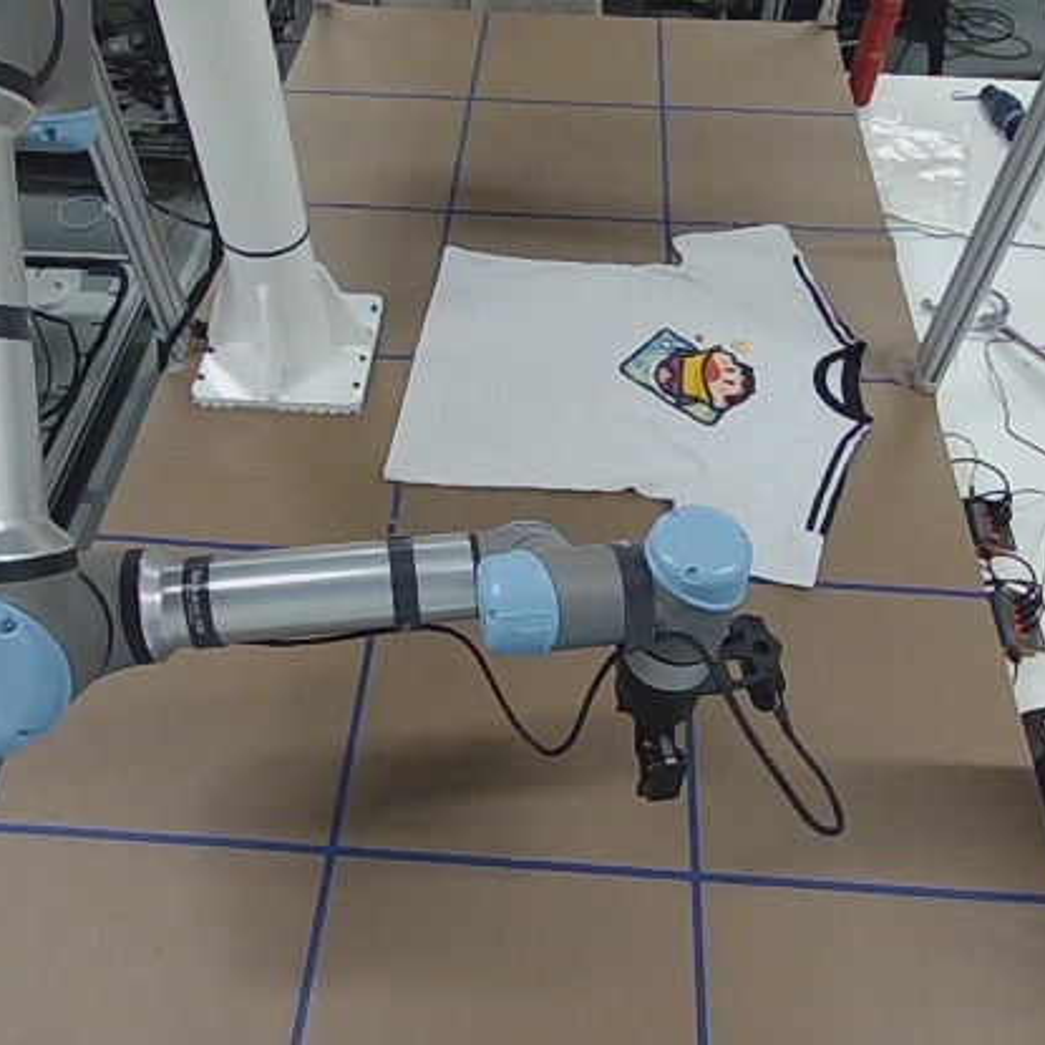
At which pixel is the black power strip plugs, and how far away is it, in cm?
(1018, 613), 129.2 cm
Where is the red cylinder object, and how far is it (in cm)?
(875, 41), 202.1 cm
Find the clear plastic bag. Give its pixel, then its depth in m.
(930, 172), 1.971 m
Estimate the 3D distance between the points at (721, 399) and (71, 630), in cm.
107.1
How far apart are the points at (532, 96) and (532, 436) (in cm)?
99.7
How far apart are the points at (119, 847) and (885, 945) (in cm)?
83.0
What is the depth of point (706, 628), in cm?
69.1
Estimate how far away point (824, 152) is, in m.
1.85
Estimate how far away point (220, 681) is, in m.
1.15
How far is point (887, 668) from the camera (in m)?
1.16
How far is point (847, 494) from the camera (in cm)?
132.7
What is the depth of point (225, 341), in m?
1.47
